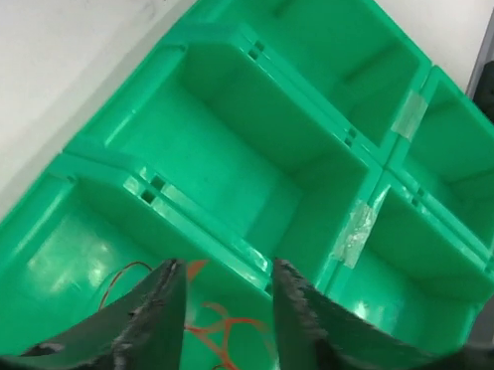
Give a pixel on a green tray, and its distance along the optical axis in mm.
(204, 42), 284 millimetres
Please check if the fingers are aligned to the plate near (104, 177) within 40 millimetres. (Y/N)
No plate in this image
